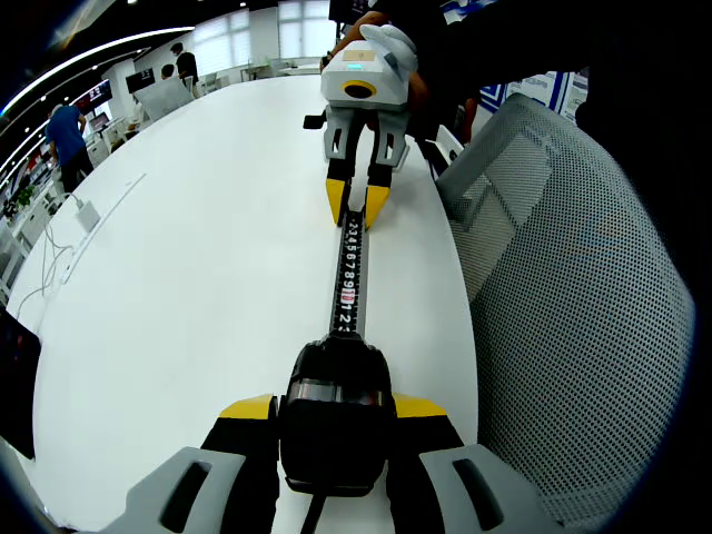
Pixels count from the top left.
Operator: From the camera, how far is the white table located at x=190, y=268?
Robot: Roughly 8.2 in
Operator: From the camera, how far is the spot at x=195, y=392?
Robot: Roughly 5.7 in
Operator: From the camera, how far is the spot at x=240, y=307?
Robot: Roughly 7.4 in
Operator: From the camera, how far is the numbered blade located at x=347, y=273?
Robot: Roughly 8.2 in
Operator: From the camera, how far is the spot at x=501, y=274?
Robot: Roughly 8.0 in
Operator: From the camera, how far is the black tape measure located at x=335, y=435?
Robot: Roughly 2.8 in
